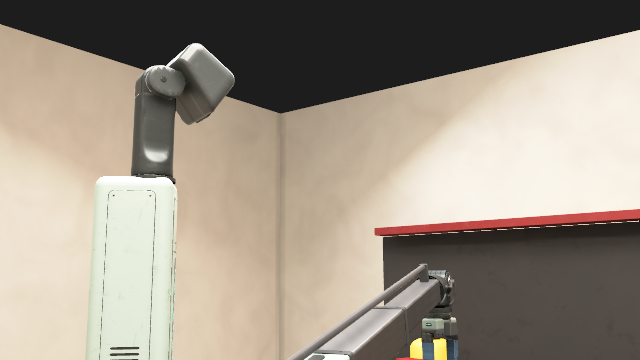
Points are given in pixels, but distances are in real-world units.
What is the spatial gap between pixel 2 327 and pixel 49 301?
0.27 m

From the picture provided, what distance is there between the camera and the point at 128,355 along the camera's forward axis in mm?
828

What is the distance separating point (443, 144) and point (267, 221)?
1500mm

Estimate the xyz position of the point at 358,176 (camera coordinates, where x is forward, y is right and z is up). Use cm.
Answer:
(441.5, 27.7, 2.5)

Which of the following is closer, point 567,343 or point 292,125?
point 567,343

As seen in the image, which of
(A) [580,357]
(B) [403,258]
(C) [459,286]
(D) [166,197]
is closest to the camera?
(D) [166,197]

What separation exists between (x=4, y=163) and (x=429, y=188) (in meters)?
2.52

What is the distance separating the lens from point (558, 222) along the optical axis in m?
2.39

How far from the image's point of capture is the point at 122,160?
3756mm

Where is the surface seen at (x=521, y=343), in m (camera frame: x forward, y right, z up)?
(2.528, 0.829, -0.673)

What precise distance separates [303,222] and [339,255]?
426 millimetres

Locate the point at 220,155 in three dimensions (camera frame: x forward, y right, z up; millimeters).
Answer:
(4404, -713, 176)

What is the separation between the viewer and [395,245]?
9.708 ft

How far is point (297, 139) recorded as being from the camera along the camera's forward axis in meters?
4.83

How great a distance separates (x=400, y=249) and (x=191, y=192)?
1.76 meters

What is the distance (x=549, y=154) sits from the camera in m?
3.59

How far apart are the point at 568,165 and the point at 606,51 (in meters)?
0.67

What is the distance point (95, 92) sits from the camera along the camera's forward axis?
3.66m

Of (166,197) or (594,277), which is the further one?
(594,277)

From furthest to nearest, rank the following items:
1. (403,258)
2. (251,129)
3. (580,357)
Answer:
1. (251,129)
2. (403,258)
3. (580,357)

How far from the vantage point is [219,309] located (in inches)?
166.90

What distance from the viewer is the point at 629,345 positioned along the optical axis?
2281 millimetres

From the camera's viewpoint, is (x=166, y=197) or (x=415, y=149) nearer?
(x=166, y=197)
